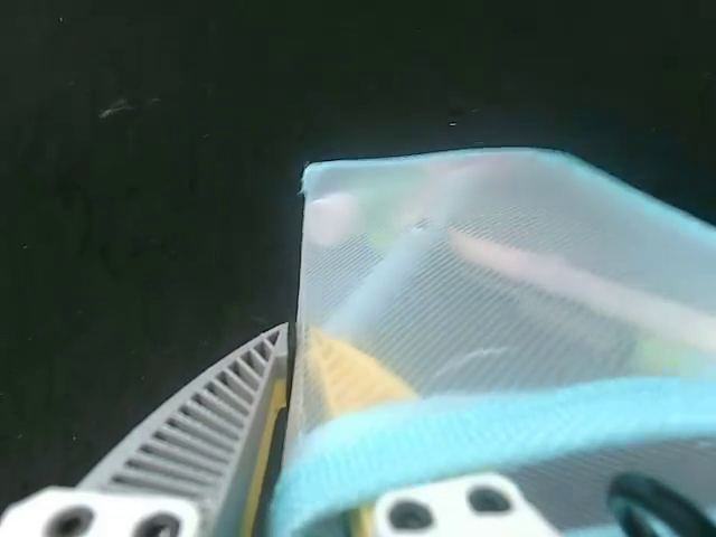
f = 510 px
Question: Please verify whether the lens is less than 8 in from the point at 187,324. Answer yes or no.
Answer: no

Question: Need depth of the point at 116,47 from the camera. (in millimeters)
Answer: 366 mm

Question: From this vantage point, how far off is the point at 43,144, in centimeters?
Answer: 34.8 cm

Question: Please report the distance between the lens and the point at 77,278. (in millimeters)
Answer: 325 mm

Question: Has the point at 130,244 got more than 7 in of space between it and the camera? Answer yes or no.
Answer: yes

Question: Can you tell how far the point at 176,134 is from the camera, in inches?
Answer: 13.7 in

